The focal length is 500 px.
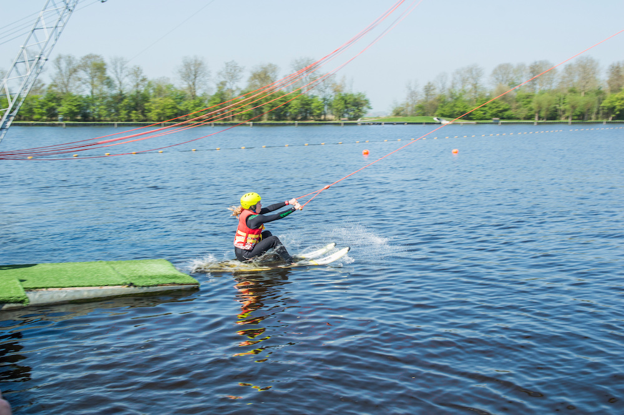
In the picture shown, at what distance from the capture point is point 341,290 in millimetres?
11922

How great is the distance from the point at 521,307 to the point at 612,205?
14.3 metres

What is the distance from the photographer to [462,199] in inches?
969

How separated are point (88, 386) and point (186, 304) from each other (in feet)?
11.3

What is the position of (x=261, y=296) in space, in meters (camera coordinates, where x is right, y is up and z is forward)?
(-1.17, -2.06, 11.62)

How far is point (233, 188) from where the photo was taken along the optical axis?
30047mm

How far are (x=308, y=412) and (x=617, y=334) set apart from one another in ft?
20.2

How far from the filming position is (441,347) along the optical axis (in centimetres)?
886

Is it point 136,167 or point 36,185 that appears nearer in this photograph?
point 36,185

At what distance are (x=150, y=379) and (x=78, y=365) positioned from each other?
136 centimetres

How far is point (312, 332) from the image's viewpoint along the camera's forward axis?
964 centimetres

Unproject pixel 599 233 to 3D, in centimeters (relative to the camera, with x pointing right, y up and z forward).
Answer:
(982, -87, 1709)

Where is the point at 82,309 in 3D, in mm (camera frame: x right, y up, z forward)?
(-4825, -2147, 10500)

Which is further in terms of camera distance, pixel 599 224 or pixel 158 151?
pixel 158 151

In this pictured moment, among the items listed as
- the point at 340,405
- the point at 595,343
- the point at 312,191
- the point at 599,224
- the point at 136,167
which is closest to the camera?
the point at 340,405

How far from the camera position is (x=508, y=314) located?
10.3m

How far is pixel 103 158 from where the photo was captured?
157 feet

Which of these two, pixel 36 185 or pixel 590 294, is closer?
pixel 590 294

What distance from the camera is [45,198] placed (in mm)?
26016

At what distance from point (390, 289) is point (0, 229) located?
14.8 metres

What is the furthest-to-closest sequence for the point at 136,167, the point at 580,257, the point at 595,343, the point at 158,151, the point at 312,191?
1. the point at 158,151
2. the point at 136,167
3. the point at 312,191
4. the point at 580,257
5. the point at 595,343

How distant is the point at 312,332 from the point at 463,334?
2.84m

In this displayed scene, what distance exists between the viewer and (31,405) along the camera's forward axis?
706 cm
